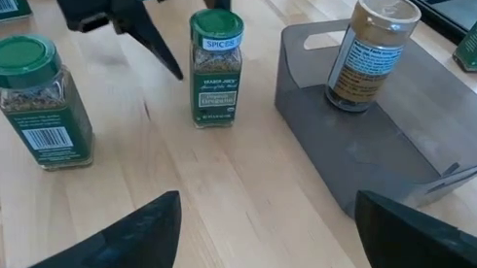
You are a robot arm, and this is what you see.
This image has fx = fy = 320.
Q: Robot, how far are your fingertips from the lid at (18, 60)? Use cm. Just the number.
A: 19.8
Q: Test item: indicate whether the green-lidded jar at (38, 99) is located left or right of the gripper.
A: left
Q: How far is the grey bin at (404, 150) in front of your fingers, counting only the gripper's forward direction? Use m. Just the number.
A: 0.222
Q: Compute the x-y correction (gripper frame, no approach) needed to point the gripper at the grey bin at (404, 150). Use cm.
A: 16.0 to the right and 6.1 down
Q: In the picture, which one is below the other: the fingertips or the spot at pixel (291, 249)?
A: the spot at pixel (291, 249)
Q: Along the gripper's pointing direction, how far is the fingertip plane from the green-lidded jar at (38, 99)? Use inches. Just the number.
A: 4.6
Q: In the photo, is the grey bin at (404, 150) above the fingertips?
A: yes
